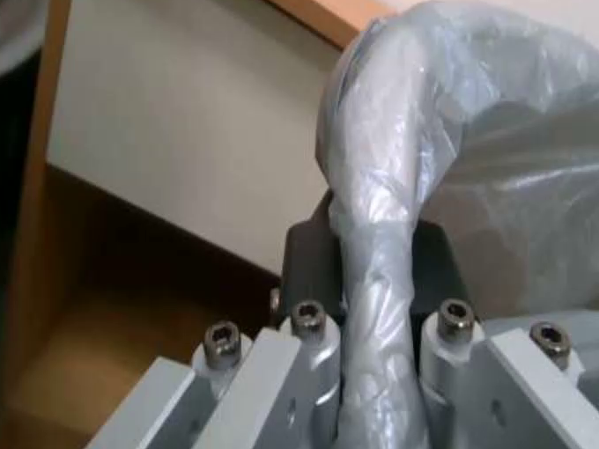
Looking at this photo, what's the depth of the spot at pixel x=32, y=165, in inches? About 12.6 inches.
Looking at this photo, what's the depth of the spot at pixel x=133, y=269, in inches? About 23.2 inches.
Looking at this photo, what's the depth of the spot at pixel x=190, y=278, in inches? About 24.8 inches.
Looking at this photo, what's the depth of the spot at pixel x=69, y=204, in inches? About 15.9 inches.
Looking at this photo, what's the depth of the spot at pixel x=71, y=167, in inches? About 12.3 inches.
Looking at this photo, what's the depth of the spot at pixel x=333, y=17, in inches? About 10.2 inches.
